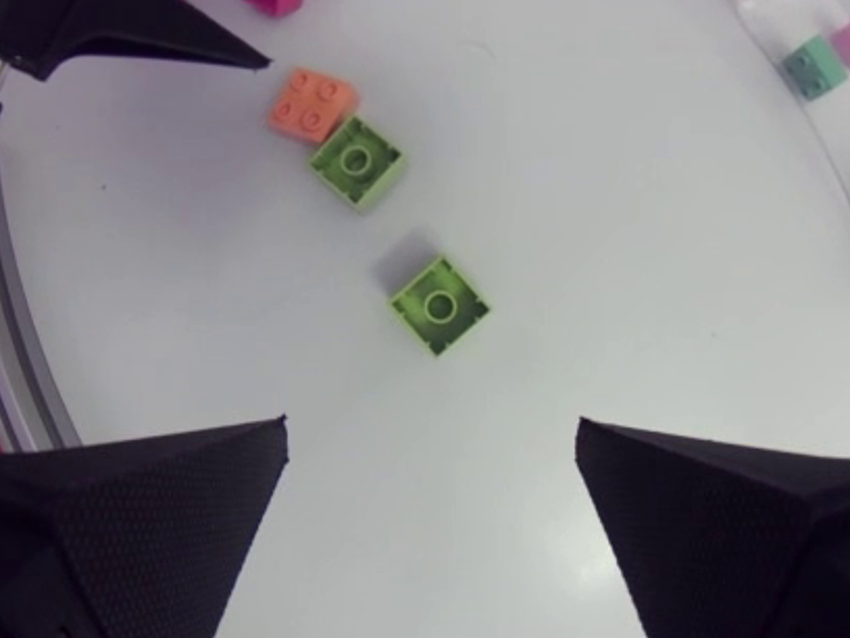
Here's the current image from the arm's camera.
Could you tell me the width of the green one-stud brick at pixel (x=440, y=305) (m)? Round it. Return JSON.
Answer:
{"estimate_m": 0.03}
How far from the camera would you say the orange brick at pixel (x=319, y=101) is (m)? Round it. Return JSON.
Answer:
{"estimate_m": 0.20}
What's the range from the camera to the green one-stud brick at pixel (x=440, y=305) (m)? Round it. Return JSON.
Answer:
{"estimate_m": 0.20}
